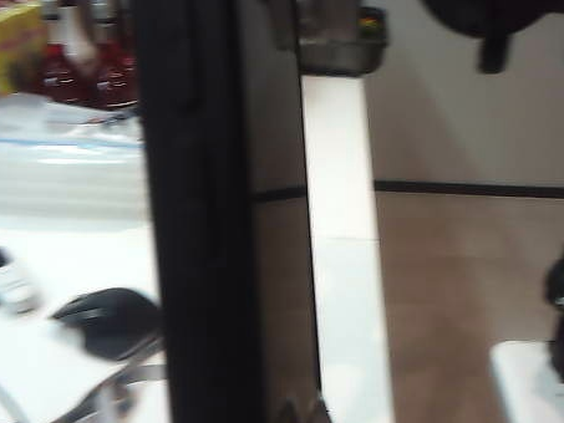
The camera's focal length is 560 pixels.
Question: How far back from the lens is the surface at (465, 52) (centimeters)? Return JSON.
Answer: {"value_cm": 223}

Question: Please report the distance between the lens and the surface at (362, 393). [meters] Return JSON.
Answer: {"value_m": 0.55}

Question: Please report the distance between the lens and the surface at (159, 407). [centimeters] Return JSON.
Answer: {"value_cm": 54}

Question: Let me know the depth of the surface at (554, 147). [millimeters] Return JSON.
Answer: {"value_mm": 2376}

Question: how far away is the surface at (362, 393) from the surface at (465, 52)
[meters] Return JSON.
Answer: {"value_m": 1.98}

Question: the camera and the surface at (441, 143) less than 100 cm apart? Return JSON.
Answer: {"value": false}

